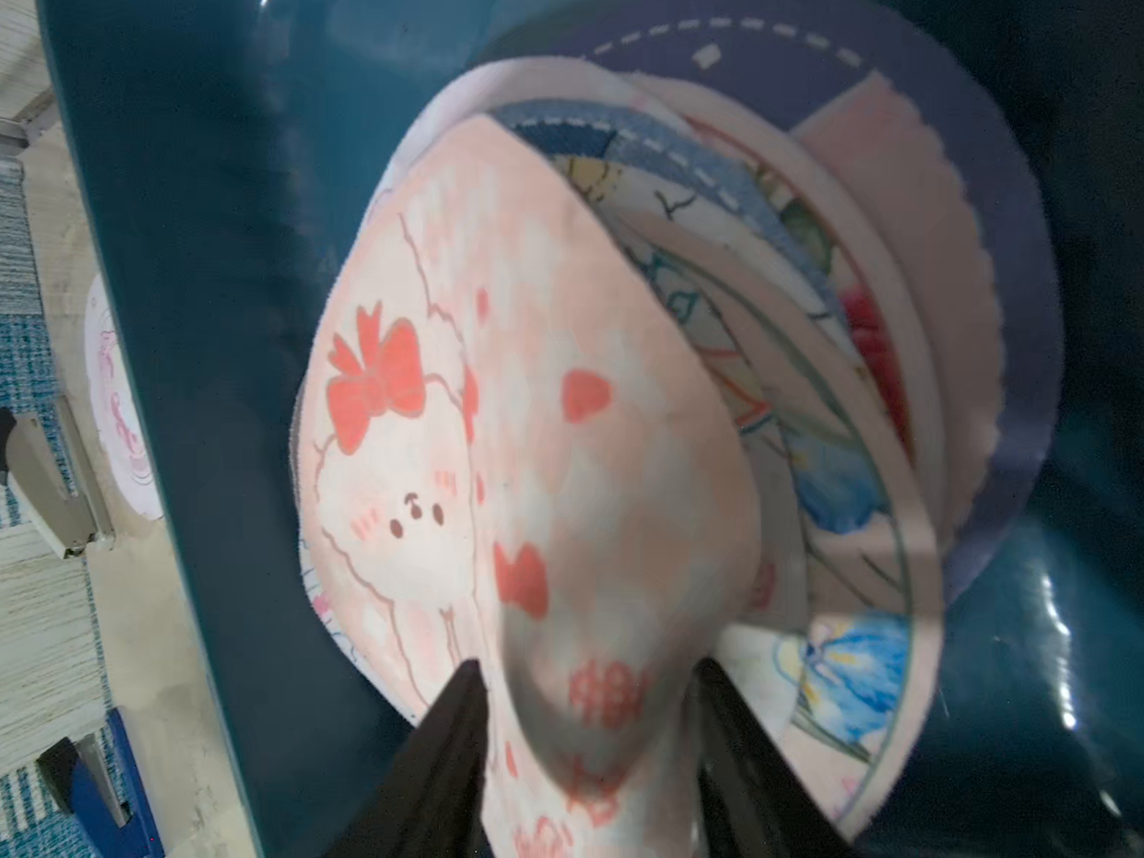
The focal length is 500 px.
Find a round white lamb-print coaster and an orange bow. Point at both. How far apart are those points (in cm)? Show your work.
Round white lamb-print coaster: pixel (108, 385), depth ~ 40.6 cm
Orange bow: pixel (378, 385), depth ~ 14.4 cm
Offset in the image plane ~ 33.3 cm
Depth offset = 40.6 - 14.4 = 26.2 cm
Straight-line distance = sqrt(offset in the image plane**2 + depth offset**2) = sqrt(33.3**2 + 26.2**2) = 42.4 cm
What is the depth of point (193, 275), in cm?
18.2
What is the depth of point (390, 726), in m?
0.198
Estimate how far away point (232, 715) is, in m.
0.163
